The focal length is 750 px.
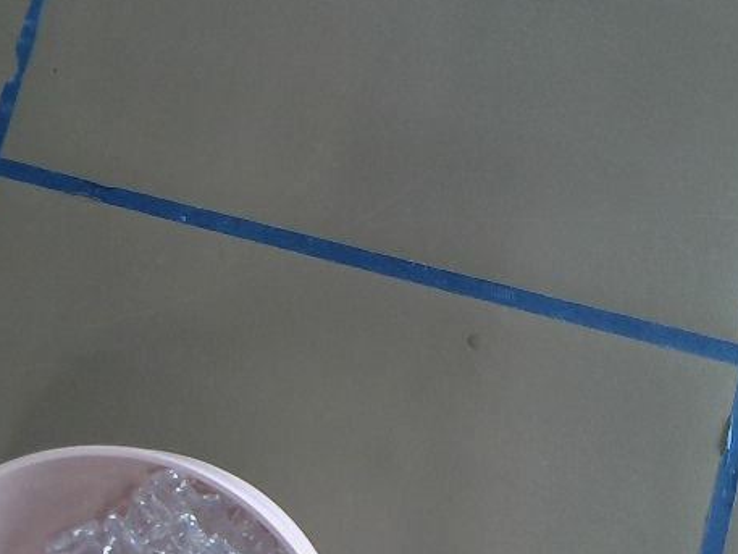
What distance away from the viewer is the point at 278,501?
373 mm

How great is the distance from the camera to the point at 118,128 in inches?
15.60

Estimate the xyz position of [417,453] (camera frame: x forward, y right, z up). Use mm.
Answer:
(367, 24, -86)

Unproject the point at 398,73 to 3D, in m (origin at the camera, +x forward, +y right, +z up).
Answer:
(0.379, 0.015, 0.105)

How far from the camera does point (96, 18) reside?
40.2 centimetres

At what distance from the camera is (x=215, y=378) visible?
15.01 inches

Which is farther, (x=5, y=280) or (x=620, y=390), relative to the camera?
(x=5, y=280)

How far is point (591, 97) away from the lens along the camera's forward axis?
14.40 inches

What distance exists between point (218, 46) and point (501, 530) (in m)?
0.28

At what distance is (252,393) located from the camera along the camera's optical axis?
0.38 metres

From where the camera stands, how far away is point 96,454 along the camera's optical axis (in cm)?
28.5

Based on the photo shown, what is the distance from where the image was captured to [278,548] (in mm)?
333

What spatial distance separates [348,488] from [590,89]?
0.757 ft

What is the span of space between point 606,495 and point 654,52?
21.8cm

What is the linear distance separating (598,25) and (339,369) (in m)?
0.22

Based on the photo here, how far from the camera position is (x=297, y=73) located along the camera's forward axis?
1.265 feet

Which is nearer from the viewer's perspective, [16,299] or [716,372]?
[716,372]

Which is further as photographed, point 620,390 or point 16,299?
point 16,299

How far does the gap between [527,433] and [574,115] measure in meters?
0.16

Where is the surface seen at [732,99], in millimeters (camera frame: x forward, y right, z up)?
(357, 179, 87)

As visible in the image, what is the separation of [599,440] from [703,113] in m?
0.17
